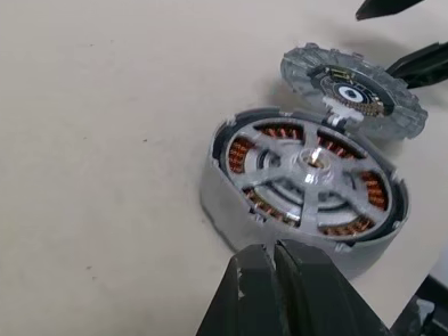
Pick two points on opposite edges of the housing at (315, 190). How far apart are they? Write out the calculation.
Real span ≈ 9.1 cm
Endpoints: (205, 164), (409, 212)
Span in pixels = sqrt((409 - 205)^2 + (212 - 164)^2) = 210 px
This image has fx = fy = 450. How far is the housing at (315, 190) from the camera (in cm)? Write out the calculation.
Distance from the camera = focal length * real span / span in pixels = 450 * 9.1 / 210 = 19.5 cm
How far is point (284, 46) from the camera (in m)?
0.328
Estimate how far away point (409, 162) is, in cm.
26.5
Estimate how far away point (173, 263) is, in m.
0.175
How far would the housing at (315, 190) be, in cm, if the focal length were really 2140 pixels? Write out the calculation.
Distance from the camera = focal length * real span / span in pixels = 2140 * 9.1 / 210 = 92.7 cm
